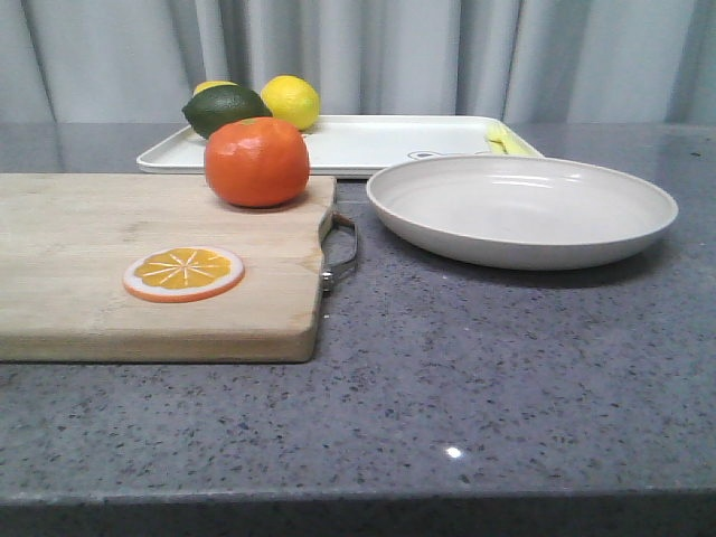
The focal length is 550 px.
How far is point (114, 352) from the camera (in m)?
0.234
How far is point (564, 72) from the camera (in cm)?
78.2
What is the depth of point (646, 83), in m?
0.759
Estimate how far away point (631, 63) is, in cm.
76.2
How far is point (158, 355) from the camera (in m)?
0.233
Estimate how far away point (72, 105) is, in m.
0.752
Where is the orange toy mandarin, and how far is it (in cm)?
(252, 161), 34.3 cm
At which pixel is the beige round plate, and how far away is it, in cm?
(589, 209), 40.6 cm
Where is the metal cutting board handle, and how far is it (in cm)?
(332, 219), 37.8 cm
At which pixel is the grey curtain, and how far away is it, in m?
(63, 62), 0.741 m
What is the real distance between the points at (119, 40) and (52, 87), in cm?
12.4
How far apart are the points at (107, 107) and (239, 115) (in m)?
0.296
